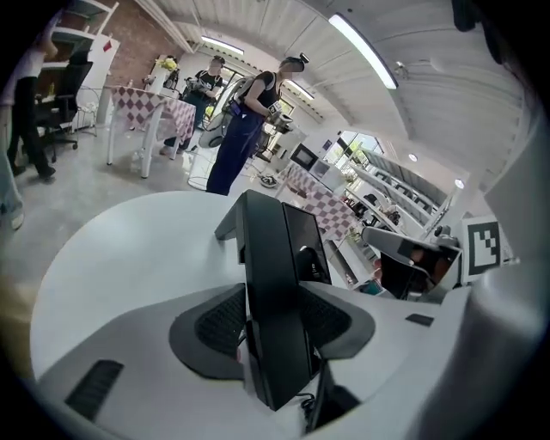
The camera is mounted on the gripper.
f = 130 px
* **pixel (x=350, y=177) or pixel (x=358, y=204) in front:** Pixel (x=350, y=177)
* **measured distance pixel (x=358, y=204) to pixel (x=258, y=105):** 379 cm
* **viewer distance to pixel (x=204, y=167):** 184 cm
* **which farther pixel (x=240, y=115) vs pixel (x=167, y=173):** Pixel (x=167, y=173)
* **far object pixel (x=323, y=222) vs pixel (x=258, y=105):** Pixel (x=323, y=222)
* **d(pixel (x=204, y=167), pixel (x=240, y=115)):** 130 cm
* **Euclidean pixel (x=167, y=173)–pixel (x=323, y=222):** 185 cm
